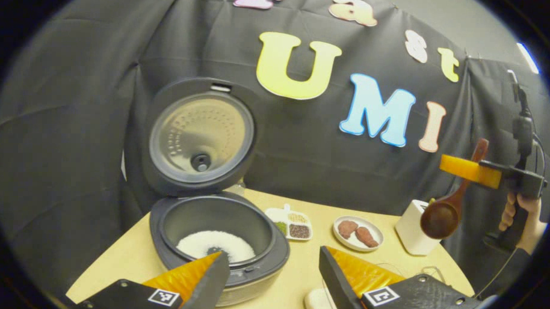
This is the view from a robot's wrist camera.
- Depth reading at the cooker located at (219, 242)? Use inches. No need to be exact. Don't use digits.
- fifteen inches
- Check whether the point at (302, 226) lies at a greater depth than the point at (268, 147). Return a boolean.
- false
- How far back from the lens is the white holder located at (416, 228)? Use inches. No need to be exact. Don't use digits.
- twenty-one inches
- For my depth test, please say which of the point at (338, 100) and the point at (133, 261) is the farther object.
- the point at (338, 100)
